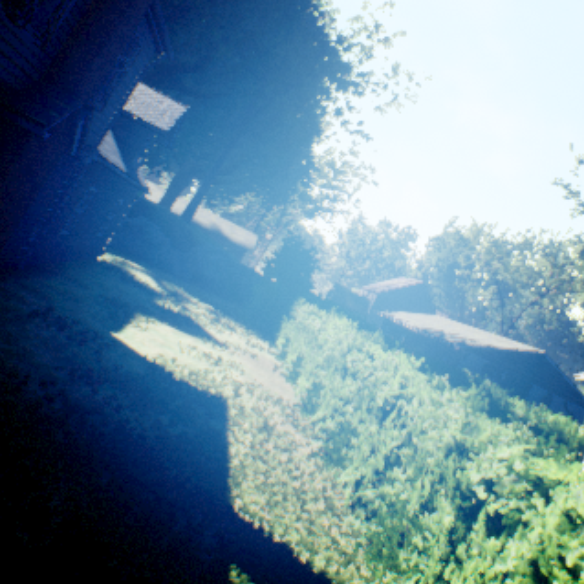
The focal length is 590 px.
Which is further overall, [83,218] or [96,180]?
[83,218]

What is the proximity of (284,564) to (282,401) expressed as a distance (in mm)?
8553

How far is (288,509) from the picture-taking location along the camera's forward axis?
29.8ft

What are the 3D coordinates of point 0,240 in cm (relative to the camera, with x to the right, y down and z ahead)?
(-535, -114, 1233)

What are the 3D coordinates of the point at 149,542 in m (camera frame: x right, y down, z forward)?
(-1.32, 2.39, 6.79)

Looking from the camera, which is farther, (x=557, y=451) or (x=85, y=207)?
(x=85, y=207)

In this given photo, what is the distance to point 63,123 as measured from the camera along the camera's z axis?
11564 mm

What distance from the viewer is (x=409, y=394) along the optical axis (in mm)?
10603

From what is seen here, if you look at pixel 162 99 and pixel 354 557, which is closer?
pixel 354 557

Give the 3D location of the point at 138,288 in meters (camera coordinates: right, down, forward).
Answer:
(-5.52, -0.40, 23.80)

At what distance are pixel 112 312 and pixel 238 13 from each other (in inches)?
1207

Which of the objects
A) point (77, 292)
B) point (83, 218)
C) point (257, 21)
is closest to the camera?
point (77, 292)

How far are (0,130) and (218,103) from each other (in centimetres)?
4974

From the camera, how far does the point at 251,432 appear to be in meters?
11.9

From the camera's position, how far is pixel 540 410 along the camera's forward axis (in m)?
31.9

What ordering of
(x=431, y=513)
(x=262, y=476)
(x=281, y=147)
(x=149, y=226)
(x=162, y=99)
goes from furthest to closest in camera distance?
1. (x=281, y=147)
2. (x=149, y=226)
3. (x=162, y=99)
4. (x=262, y=476)
5. (x=431, y=513)

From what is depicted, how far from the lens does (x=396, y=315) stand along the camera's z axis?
53991 mm

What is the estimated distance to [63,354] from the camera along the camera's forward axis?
1132cm

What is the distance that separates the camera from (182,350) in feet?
53.2

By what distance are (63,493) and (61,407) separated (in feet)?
7.17

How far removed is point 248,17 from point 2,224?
35.0m

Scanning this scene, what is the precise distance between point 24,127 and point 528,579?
9.49 meters

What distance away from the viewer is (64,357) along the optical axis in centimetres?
1118
